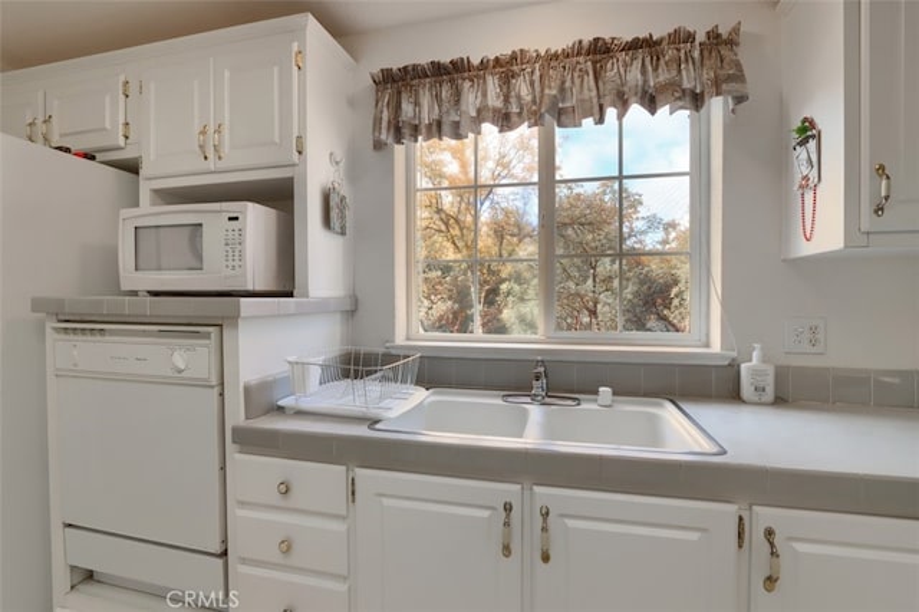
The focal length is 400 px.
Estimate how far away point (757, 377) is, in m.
1.396
